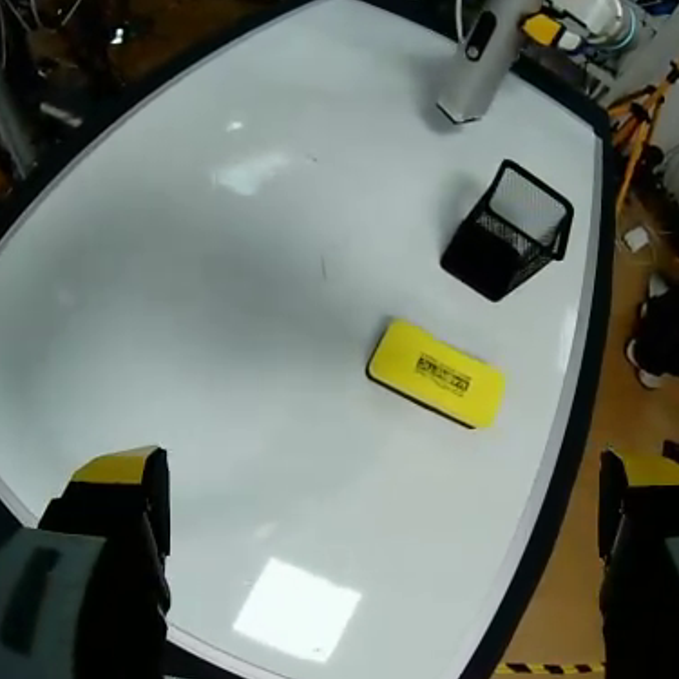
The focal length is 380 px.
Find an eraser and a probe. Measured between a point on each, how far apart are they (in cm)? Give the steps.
Eraser: pixel (439, 372), depth ≈ 29.3 cm
Probe: pixel (475, 66), depth ≈ 32.2 cm
Gap across the image ≈ 28.8 cm
Depth gap = 32.2 − 29.3 = 2.9 cm
Total distance = √(gap across the image² + depth gap²) = √(28.8² + 2.9²) = 28.9 cm
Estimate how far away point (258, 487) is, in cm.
24.1
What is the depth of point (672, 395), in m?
1.408
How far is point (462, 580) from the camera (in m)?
0.243
